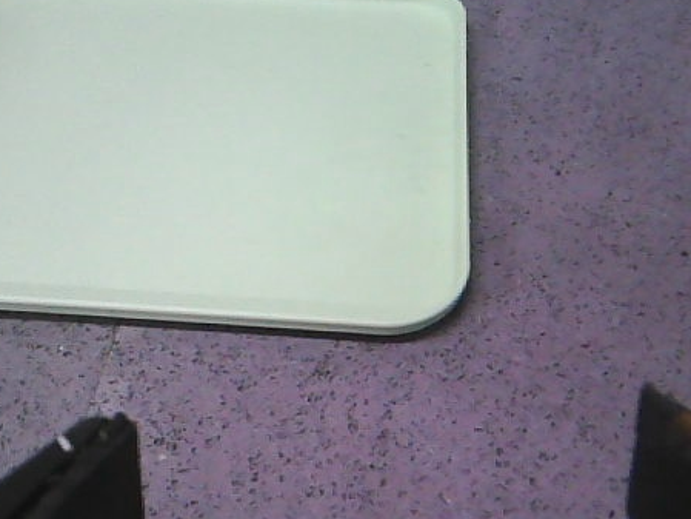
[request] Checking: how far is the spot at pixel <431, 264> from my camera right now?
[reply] around 0.323 metres
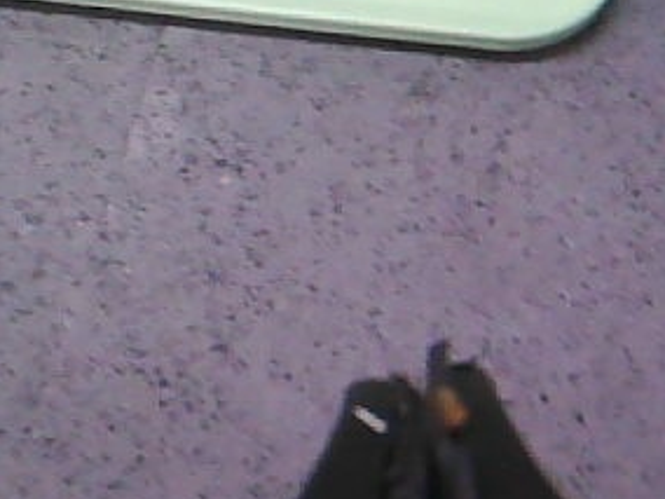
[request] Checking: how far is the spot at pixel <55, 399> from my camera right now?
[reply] around 0.303 metres
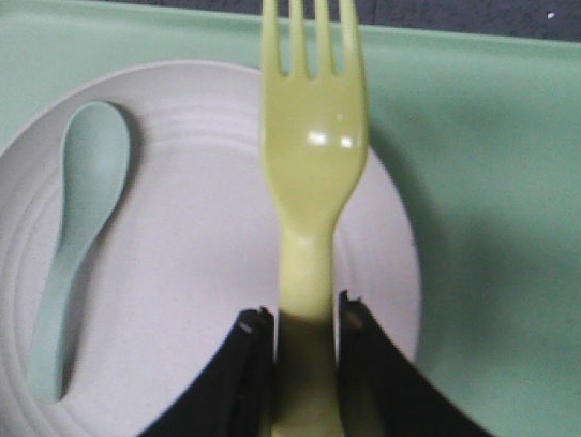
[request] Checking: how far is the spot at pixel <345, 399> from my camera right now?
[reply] around 0.102 metres
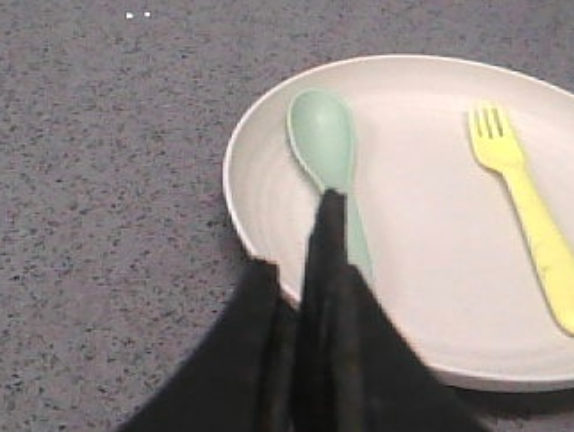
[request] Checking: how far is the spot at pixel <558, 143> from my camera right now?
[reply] around 0.469 metres
